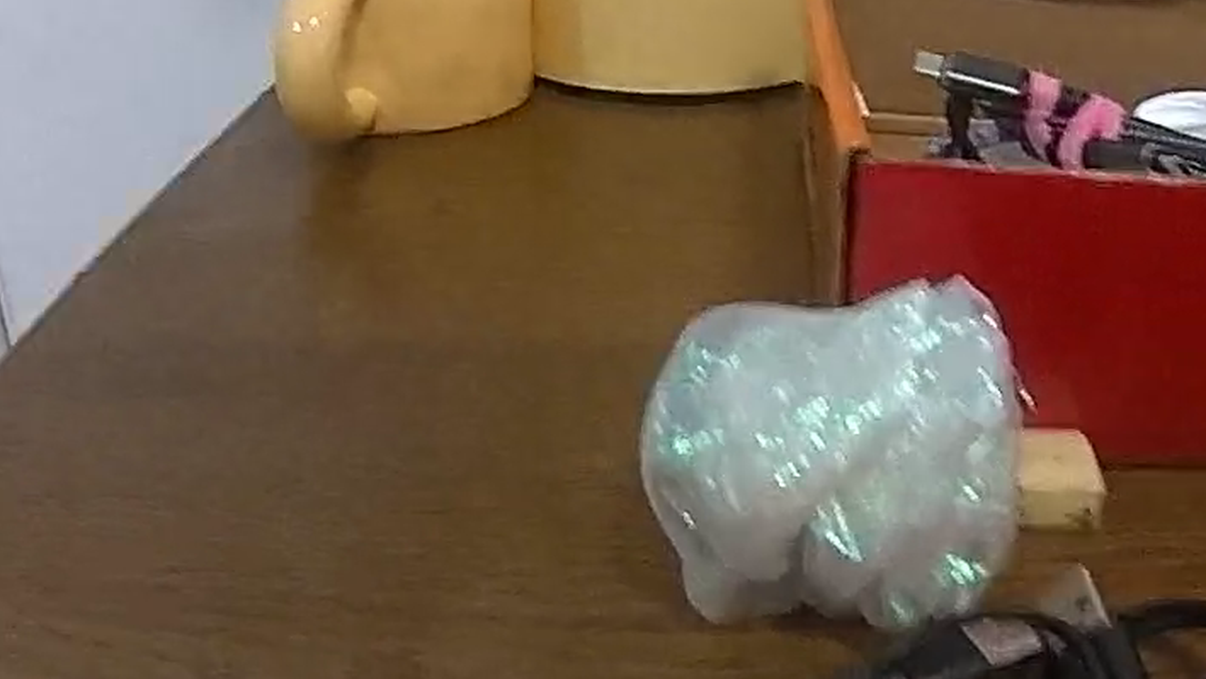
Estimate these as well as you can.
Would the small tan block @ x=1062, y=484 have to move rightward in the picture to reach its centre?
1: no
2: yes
1

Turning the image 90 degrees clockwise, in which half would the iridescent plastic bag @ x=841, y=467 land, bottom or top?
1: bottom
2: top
1

